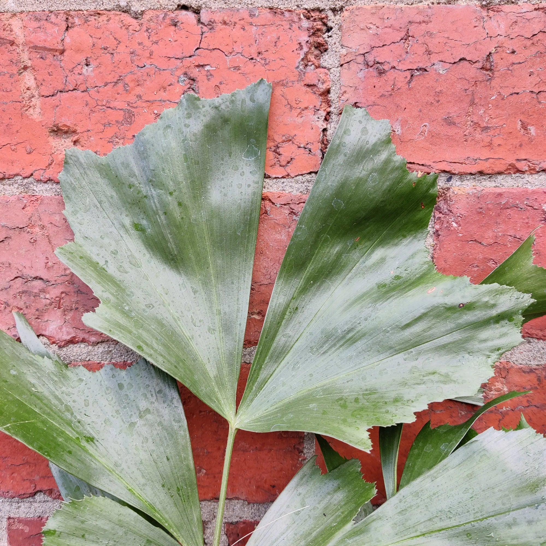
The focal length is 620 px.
Checking: how far is the cracked brick located at [269, 254] from pixel [331, 325]?
Answer:
56 mm
Pixel [173, 117] is less than 410 mm from camera, true? True or false?
Answer:
true
What is the distance between the camera and the cracked brick located at [269, 254]?
Answer:
305 mm
How far does the camera sit from pixel [239, 323]?
Answer:
275 mm
the depth at pixel [331, 325]?
Answer:
268 mm
Does pixel [126, 97] sit beyond the 700 mm mark from the camera? True or false?
Answer:
false
Please compute the straight-line distance between pixel [173, 117] and pixel [239, 323].
Answer:
97 mm
